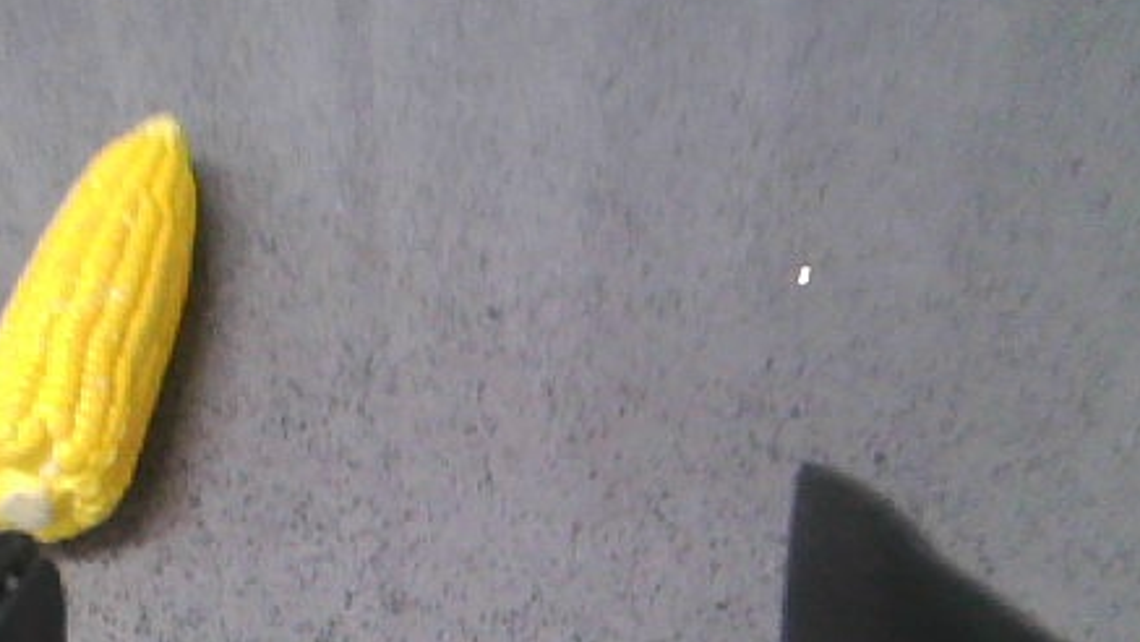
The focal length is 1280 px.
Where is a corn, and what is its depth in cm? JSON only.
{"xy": [53, 424], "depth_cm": 33.3}
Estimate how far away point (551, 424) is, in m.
0.39
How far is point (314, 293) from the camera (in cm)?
43.5
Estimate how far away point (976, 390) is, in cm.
39.3
